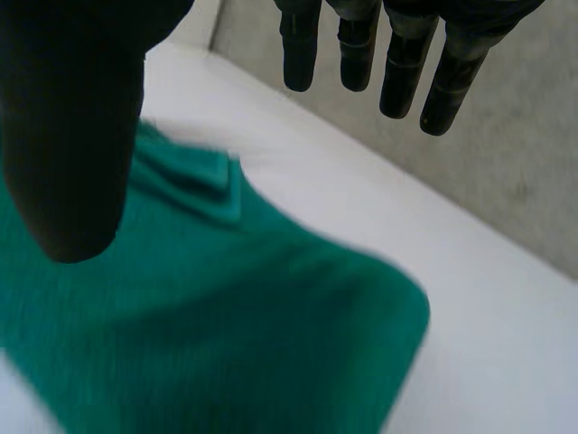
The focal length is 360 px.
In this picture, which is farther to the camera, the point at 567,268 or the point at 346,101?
the point at 346,101

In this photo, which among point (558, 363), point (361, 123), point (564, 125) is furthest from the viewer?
point (361, 123)

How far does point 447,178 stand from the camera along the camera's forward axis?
61.8 cm

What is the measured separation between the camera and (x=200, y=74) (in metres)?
0.687

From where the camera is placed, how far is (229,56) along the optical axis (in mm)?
890

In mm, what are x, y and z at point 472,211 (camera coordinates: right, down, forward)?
(317, -5, 601)

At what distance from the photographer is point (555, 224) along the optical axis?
1.747 feet

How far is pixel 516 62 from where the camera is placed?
20.91 inches

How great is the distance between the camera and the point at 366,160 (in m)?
0.634

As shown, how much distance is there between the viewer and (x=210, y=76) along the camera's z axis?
0.710 metres

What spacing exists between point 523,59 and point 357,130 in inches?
11.34

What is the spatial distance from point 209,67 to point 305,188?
1.507 feet

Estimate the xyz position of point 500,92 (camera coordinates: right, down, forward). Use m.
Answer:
(0.335, -0.189, 0.549)

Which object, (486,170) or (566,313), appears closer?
(566,313)

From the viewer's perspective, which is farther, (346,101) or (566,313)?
(346,101)

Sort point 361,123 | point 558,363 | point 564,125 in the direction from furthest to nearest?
1. point 361,123
2. point 564,125
3. point 558,363

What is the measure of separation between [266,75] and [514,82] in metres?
0.502

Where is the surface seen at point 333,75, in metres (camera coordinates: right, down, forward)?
(0.097, -0.281, 0.721)

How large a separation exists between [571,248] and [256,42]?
740 millimetres

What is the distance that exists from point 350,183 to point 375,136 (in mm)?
213

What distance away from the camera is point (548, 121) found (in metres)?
0.518

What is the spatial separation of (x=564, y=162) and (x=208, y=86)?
0.584 m

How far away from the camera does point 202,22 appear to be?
2.810 ft
